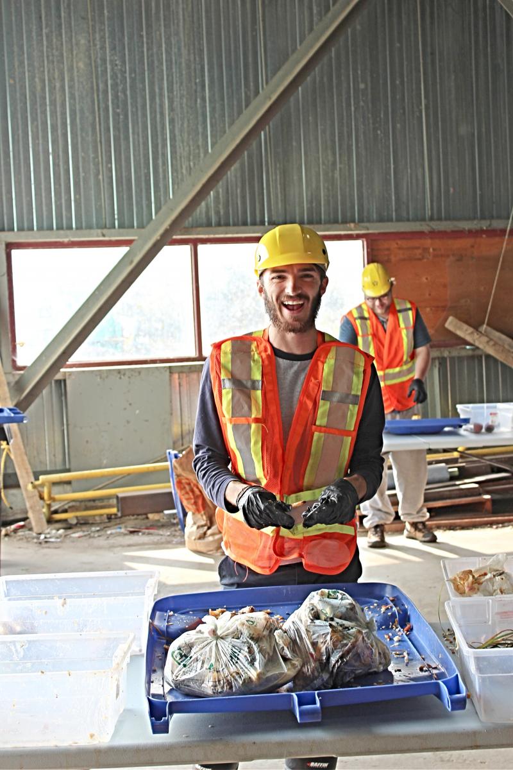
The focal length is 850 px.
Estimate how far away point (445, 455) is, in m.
9.15
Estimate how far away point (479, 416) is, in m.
6.50
